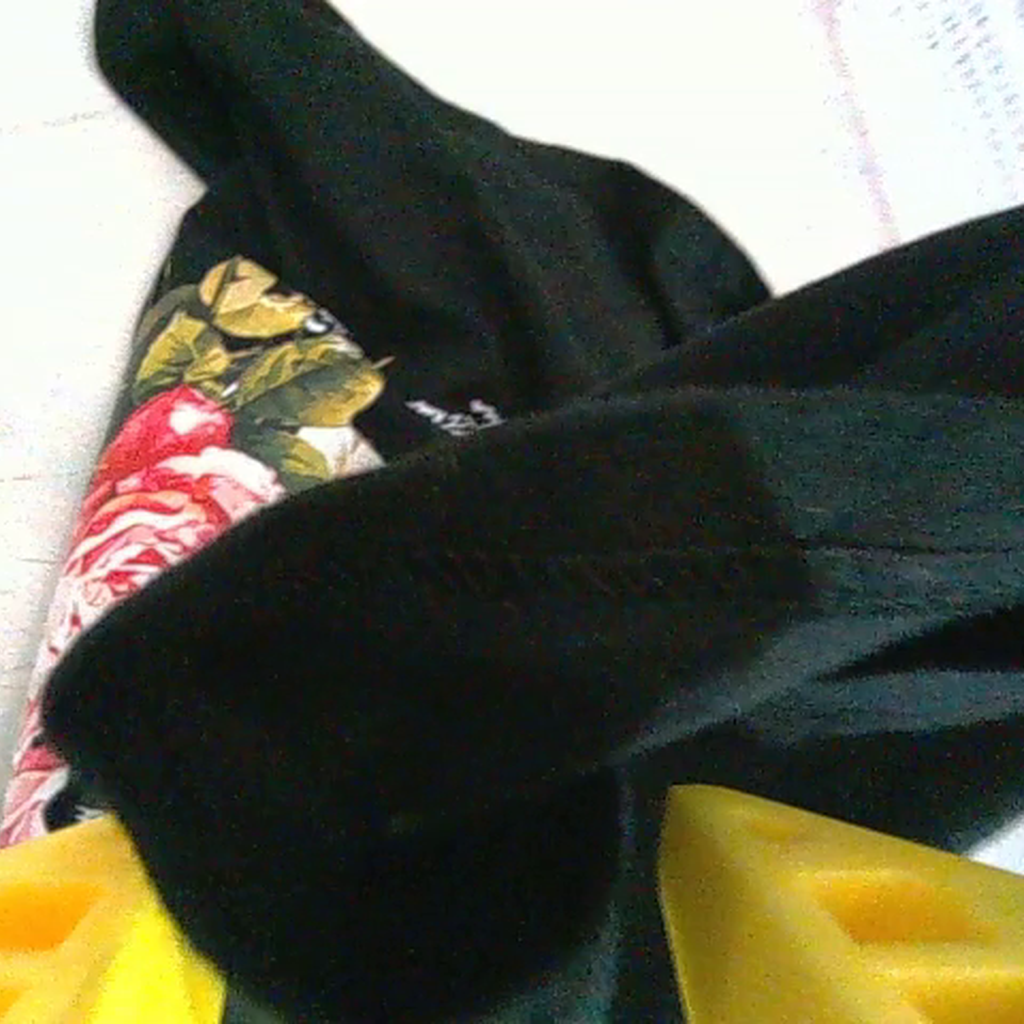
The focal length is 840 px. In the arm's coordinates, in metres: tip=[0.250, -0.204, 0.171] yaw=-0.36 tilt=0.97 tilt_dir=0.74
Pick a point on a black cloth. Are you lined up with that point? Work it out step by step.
Black cloth: at (801, 549)
Where the gripper would land if lowered straight down: (119, 839)
Offset right in the image ~ 0.000 m
Offset up in the image ~ 0.019 m
Image right, in the arm's axes = (cos(yaw), sin(yaw)) = (cos(-0.36), sin(-0.36)) = (0.936, -0.352)
Image up, in the arm's axes = (-sin(yaw), cos(yaw)) = (0.352, 0.936)
Move = offset right * image right + offset up * image up = 0.000 * (0.936, -0.352) + 0.019 * (0.352, 0.936) = (0.007, 0.018) m
Goal = tip + move = (0.250, -0.204) + (0.007, 0.018) = (0.257, -0.186) m
Length of the move = sqrt(0.007**2 + 0.018**2) = 0.019 m
Lined up (within 0.02 m)? 0.019 < 0.02, so yes
